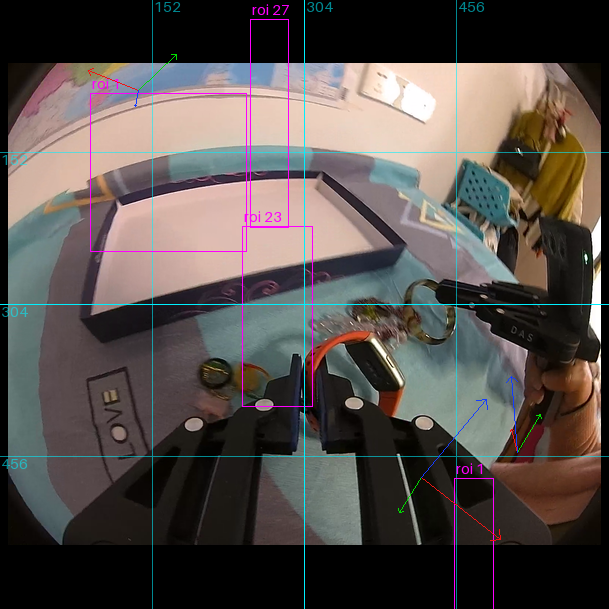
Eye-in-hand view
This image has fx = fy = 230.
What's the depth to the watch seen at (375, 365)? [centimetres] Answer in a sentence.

The watch seen at (375, 365) has a depth from the camera of 12.8 cm.

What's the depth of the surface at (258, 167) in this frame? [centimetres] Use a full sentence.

The distance between the camera and the surface at (258, 167) comes out to 33.4 cm.

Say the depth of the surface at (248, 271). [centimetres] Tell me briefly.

The depth of the surface at (248, 271) is 19.0 cm.

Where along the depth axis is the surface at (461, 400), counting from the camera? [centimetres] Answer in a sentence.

The surface at (461, 400) appears at a camera distance of 15.1 cm.

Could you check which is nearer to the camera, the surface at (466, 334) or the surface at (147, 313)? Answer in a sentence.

Looking at the surface at (466, 334) and the surface at (147, 313), the camera sits closer to the surface at (147, 313).

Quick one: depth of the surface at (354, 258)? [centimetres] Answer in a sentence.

The distance between the lens and the surface at (354, 258) is 19.0 cm.

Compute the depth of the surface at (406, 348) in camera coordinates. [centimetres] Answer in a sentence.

Measured from the camera, the surface at (406, 348) is 17.5 cm away.

